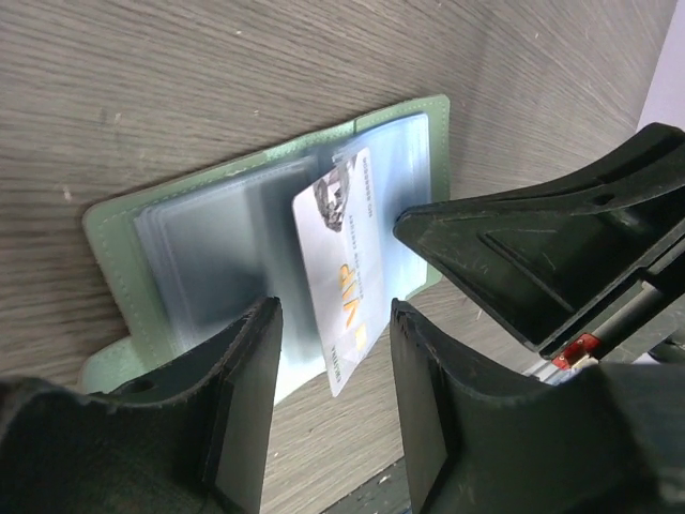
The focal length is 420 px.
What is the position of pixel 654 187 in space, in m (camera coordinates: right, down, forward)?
(0.109, -0.025, 0.145)

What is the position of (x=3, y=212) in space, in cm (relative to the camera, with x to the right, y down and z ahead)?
(-7.9, -1.1, 9.7)

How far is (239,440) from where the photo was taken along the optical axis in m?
0.086

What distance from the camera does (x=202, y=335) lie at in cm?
14.5

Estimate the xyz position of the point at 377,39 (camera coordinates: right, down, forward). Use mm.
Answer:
(13, -88, 167)

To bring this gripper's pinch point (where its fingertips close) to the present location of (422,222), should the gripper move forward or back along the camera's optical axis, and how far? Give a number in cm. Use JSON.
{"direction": "forward", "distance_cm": 3.2}

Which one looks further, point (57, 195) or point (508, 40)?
point (508, 40)

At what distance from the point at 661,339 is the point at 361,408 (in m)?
0.146

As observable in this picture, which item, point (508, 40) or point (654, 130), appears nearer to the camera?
point (654, 130)

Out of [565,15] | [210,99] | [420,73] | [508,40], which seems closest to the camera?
[210,99]

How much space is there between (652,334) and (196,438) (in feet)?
0.543

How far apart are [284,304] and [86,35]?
10.7 centimetres

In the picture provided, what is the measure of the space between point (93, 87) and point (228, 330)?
0.227 ft

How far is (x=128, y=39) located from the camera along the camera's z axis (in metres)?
0.105

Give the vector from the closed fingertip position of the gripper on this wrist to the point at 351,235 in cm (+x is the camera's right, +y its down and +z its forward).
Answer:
(0.7, -2.8, 2.2)

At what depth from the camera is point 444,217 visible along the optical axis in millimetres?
178

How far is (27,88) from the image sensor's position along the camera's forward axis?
0.094m

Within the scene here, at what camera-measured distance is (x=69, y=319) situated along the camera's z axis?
0.113 metres

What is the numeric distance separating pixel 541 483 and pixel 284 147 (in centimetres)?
12.8

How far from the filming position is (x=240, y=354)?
92mm

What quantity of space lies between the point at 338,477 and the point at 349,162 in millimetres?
180

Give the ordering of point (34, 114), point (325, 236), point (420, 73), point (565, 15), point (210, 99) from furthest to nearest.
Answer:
point (565, 15) > point (420, 73) > point (325, 236) > point (210, 99) > point (34, 114)

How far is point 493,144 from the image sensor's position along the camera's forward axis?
0.859 ft

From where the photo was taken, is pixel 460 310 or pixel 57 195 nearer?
pixel 57 195

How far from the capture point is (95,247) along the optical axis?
11.3cm

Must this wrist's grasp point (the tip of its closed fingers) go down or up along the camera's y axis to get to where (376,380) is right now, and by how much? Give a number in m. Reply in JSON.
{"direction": "down", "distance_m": 0.051}

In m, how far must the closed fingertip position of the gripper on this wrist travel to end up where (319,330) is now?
0.024
